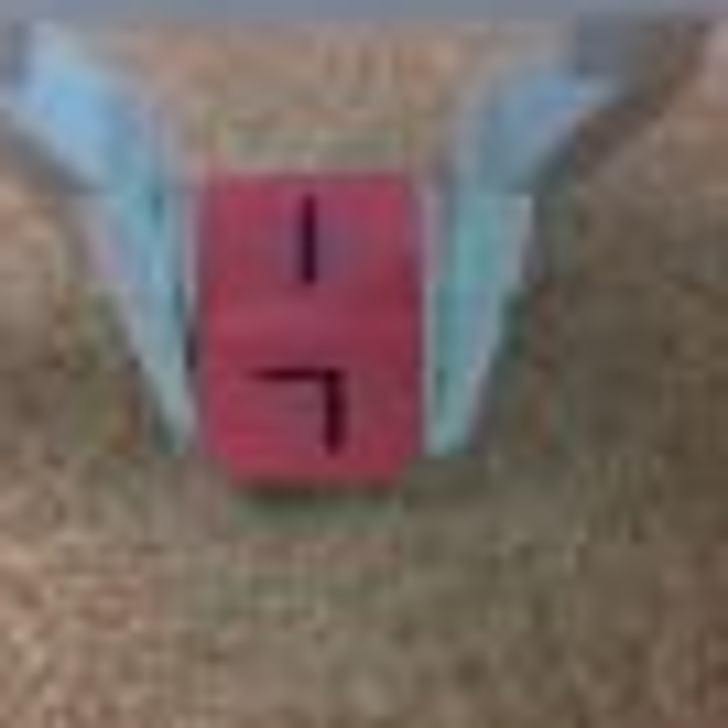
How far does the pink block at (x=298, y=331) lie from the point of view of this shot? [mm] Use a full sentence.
The pink block at (x=298, y=331) sits 171 millimeters from the camera.

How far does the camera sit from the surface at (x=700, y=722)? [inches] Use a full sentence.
The range from the camera to the surface at (x=700, y=722) is 7.1 inches.

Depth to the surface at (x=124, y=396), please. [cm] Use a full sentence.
The surface at (x=124, y=396) has a depth from the camera of 21.6 centimeters.

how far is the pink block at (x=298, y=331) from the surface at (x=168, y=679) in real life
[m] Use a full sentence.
The vector from the surface at (x=168, y=679) to the pink block at (x=298, y=331) has a length of 0.060 meters.

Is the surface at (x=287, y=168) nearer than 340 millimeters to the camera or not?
yes

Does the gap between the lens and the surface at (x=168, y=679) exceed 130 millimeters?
yes

